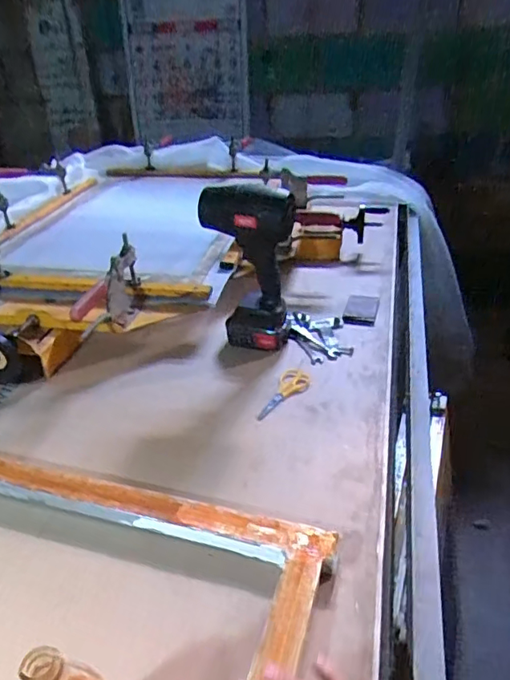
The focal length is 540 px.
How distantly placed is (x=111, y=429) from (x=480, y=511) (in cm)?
140.7

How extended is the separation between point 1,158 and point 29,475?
1.951 m

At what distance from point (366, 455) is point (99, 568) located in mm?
373

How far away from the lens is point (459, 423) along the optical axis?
6.258 ft

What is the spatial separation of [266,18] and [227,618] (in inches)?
69.32

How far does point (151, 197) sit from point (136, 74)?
88.8 centimetres

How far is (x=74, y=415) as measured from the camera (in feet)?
2.707

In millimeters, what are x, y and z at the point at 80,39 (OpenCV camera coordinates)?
(-627, -1079, 1927)

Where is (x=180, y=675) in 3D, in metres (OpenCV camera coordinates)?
(-0.072, 0.320, 0.512)

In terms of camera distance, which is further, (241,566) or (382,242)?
(382,242)

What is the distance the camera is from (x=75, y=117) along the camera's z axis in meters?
2.159

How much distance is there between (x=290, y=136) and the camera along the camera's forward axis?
7.515ft

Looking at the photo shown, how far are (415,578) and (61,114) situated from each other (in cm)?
216.4

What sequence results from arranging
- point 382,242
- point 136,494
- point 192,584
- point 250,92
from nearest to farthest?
1. point 192,584
2. point 136,494
3. point 382,242
4. point 250,92

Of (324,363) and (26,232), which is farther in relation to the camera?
(26,232)

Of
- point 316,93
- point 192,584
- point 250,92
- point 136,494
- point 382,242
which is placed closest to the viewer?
point 192,584

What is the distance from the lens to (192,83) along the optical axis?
2.101 m

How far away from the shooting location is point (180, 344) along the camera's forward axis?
0.976 m

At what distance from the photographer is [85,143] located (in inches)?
88.57

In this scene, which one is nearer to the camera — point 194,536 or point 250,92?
point 194,536

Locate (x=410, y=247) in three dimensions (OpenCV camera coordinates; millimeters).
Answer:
(422, -252, 1459)

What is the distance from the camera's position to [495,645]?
4.537 feet

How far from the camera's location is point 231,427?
0.786 m
